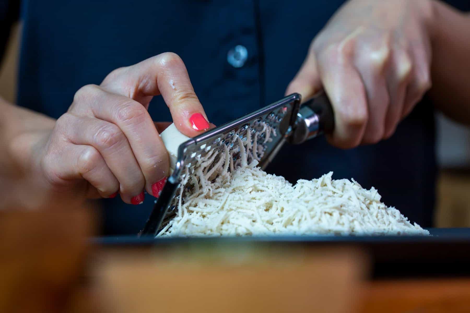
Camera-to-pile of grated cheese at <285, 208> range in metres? 0.325 meters
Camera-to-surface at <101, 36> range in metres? 0.443 meters
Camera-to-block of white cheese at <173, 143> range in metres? 0.324 meters
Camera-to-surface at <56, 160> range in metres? 0.356 meters
